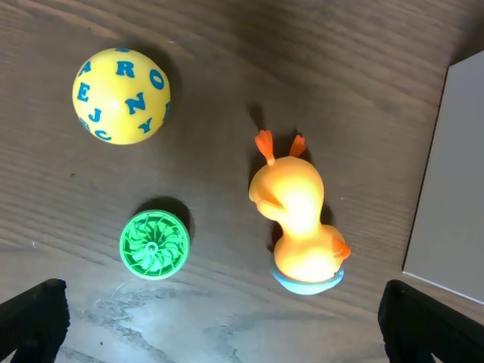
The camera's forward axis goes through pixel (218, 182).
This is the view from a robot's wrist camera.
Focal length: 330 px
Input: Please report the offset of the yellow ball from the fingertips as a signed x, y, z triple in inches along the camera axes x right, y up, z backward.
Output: -2.3, 3.7, -4.2
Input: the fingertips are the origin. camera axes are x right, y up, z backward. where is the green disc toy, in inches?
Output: -1.8, -0.3, -5.7
